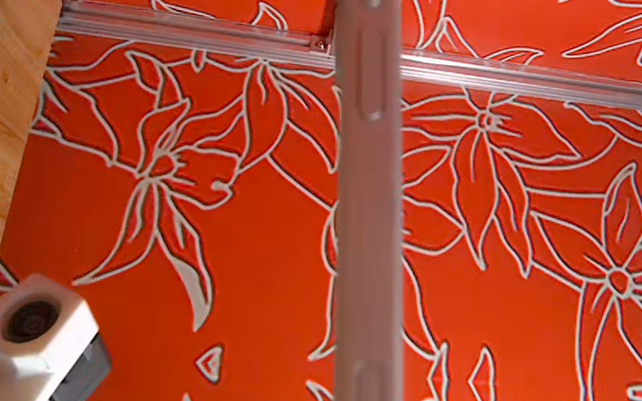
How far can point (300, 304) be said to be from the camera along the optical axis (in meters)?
0.775

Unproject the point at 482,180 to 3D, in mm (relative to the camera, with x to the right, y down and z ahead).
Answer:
(251, -30, 847)

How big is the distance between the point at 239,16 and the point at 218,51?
6.3cm

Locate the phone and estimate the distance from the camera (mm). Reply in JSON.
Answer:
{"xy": [369, 107], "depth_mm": 67}

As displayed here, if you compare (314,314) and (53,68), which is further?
(53,68)

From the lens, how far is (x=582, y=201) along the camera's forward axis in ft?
2.793

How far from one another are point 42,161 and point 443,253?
1.885 ft

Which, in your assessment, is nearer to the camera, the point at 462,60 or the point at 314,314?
the point at 314,314

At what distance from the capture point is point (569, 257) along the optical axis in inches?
32.53

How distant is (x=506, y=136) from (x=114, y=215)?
593 millimetres

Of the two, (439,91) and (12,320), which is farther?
(439,91)

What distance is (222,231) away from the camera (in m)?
0.791

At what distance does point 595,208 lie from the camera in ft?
2.793

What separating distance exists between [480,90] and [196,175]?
462 millimetres

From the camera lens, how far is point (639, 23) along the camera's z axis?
2.421 feet

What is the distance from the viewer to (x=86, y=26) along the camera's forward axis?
0.836 m

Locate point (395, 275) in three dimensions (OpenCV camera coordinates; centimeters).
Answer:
(0.9, 0.8, 6.4)

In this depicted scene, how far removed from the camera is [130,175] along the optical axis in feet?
2.623
